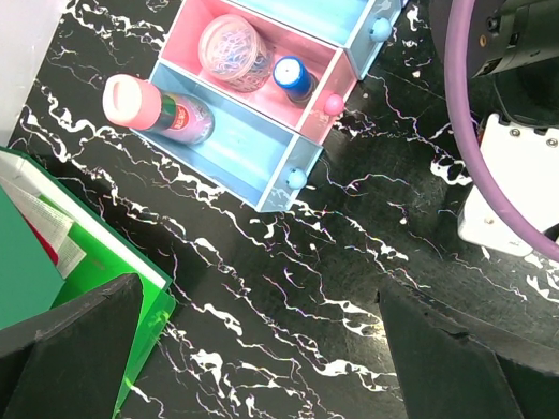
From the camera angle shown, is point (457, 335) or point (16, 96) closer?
point (457, 335)

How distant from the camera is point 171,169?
1.576 ft

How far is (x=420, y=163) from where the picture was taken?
0.392m

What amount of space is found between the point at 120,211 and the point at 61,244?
0.280 ft

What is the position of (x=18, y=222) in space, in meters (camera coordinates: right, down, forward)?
(-0.258, 0.013, 0.403)

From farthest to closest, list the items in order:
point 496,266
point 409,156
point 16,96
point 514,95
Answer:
point 16,96 > point 409,156 > point 496,266 > point 514,95

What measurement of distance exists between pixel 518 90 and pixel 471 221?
3.17 inches

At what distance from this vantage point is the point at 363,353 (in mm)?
399

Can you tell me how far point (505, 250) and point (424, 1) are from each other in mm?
264

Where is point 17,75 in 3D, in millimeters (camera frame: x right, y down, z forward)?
(-340, -174, 536)

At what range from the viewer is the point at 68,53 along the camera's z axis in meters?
0.541

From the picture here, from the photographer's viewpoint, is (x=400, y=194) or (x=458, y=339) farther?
(x=400, y=194)

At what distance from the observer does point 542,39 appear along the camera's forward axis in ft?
0.537

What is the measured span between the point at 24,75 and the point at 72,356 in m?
0.575

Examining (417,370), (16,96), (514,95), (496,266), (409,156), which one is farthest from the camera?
(16,96)

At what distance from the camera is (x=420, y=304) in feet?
0.374

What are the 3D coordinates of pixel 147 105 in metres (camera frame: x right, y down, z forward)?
(-0.112, -0.088, 0.355)

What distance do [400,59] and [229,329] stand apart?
322mm

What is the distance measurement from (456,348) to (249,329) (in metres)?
0.368

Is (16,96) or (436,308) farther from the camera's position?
(16,96)

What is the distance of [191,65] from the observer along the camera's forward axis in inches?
17.49

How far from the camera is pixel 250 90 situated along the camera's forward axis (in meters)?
0.440

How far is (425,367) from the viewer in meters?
0.107
